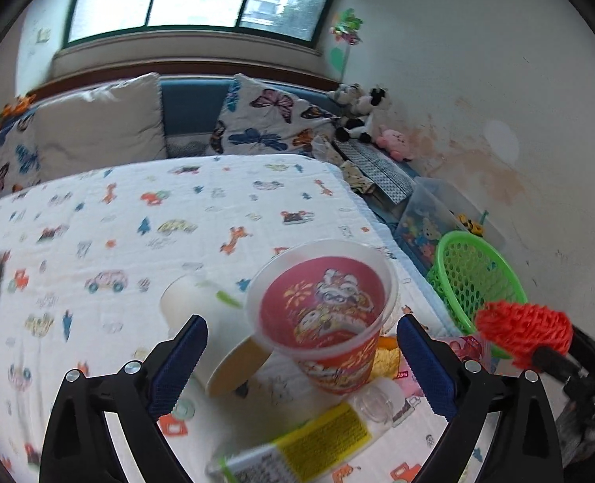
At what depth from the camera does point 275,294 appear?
0.540 feet

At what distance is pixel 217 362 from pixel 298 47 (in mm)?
2058

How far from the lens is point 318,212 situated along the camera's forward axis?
1.269ft

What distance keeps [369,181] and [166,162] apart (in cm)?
91.6

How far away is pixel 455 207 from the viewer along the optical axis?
0.94 m

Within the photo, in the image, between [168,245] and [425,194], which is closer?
[168,245]

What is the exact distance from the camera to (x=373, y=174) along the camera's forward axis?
3.575ft

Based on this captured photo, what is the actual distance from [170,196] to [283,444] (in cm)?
33.6

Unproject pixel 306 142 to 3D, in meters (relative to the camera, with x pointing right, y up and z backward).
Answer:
(0.040, 0.464, -1.070)

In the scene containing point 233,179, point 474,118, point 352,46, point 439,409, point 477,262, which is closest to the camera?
point 439,409

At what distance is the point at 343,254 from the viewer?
0.548 feet

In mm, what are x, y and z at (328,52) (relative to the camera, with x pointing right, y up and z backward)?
(226, 1443, -1428)

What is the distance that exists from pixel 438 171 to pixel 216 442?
1.26 metres

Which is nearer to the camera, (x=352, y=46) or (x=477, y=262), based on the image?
(x=477, y=262)

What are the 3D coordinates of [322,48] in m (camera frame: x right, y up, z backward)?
(0.198, 1.561, -1.498)

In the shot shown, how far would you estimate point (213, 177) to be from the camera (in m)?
0.38

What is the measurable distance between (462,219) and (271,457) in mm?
921

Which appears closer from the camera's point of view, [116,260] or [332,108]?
[116,260]

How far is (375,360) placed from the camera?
0.669 feet

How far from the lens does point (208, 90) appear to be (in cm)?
88.0

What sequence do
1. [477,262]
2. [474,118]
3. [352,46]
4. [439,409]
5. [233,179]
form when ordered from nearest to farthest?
[439,409]
[233,179]
[477,262]
[474,118]
[352,46]

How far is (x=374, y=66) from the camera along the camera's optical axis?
3.804 ft

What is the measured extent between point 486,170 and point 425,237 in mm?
449
